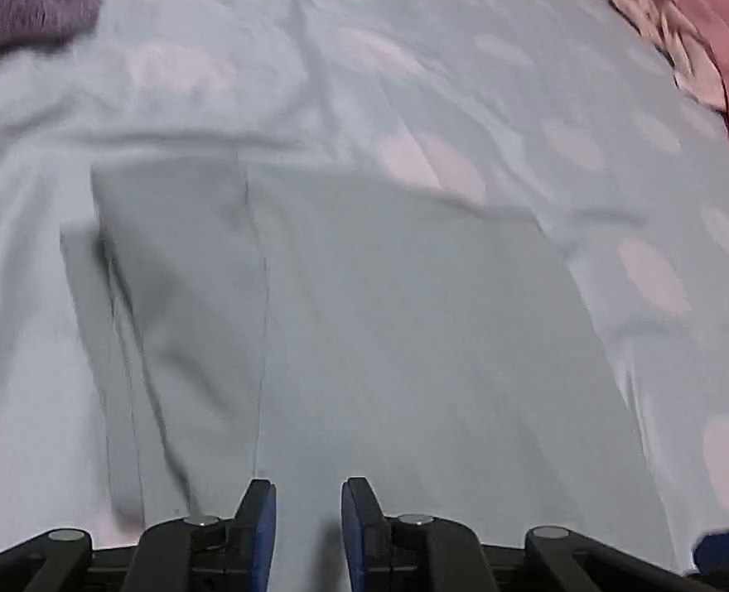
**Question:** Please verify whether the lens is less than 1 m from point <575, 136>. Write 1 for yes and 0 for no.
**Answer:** 1

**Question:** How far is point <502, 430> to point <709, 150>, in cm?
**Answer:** About 60.2 cm.

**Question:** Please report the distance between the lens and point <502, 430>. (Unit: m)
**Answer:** The depth is 0.255 m.

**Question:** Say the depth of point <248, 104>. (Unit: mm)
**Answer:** It's roughly 361 mm from the lens.

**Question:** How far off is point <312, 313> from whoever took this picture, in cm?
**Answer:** I'd say 25.3 cm.

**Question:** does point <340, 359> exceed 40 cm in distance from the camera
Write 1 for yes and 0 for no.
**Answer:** 0

